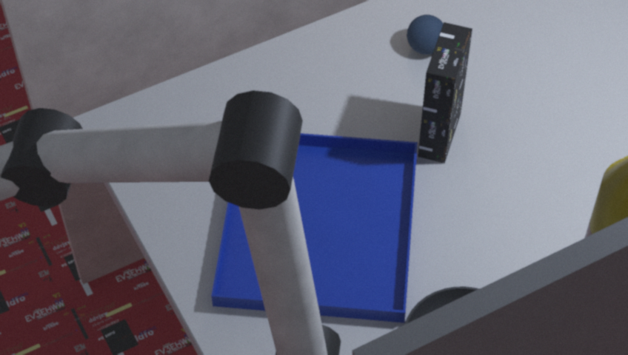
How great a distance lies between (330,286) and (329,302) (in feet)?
0.08

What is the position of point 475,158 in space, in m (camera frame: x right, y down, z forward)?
(0.217, -0.025, 1.715)

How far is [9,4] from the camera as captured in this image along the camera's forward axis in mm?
1879

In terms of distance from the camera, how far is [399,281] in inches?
62.87

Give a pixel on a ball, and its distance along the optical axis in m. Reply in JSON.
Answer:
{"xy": [423, 33], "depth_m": 1.785}

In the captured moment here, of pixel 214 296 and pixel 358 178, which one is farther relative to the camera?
pixel 358 178

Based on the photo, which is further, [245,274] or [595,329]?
[245,274]

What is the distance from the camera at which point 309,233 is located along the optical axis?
1.64 meters

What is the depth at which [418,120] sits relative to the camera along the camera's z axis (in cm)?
175.6

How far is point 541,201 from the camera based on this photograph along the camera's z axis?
1.67 metres

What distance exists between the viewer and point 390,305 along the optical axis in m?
1.58

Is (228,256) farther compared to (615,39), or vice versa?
(615,39)

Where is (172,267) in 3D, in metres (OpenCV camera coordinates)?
(-0.178, 0.114, 1.615)

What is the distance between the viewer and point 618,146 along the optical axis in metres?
1.73

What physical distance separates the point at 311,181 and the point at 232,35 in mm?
559

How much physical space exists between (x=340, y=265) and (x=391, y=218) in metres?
0.10

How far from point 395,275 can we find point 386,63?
1.171ft

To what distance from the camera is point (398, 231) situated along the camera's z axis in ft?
5.39
